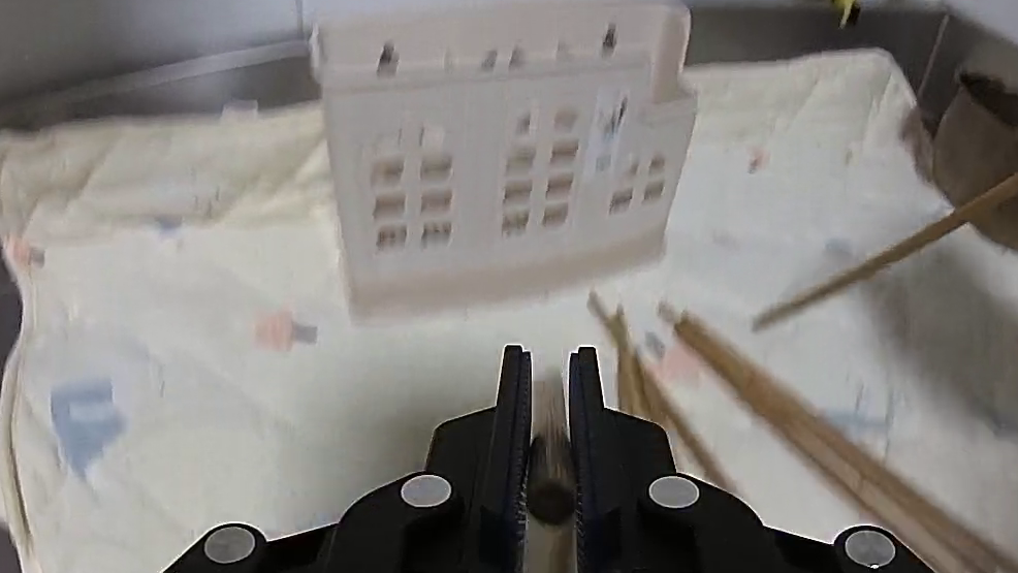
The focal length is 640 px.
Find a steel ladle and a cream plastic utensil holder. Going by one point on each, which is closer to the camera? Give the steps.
Steel ladle: at (1000, 157), depth ≈ 39.5 cm
Cream plastic utensil holder: at (503, 168), depth ≈ 29.2 cm
Comparison: 29.2 < 39.5
Answer: cream plastic utensil holder
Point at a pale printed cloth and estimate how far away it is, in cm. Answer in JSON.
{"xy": [184, 364], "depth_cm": 27.7}
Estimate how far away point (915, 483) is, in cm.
26.0
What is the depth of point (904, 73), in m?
0.599
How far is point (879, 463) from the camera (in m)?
0.270
